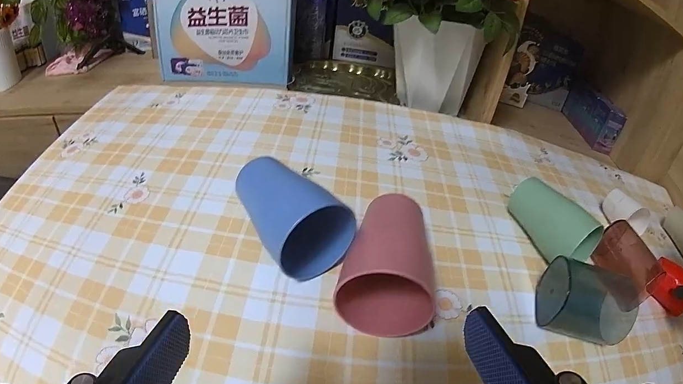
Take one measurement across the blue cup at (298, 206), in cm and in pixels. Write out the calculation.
Physical span ≈ 6.2 cm
Edge pixels: (265, 247), (316, 184)
Span in the image = √((316 − 265)² + (247 − 184)²) = 81 px
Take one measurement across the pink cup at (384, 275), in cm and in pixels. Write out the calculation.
Physical span ≈ 11.4 cm
Edge pixels: (384, 195), (384, 336)
Span in the image = 336 − 195 = 141 px
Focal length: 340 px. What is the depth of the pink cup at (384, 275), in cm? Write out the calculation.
Depth = focal length × physical span / span in the image = 340 × 11.4 / 141 = 27.5 cm
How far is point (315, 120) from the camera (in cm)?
47.0
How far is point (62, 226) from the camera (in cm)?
28.4
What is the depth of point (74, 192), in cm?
32.1
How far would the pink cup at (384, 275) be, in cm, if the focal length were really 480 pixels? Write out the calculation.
Depth = focal length × physical span / span in the image = 480 × 11.4 / 141 = 38.8 cm
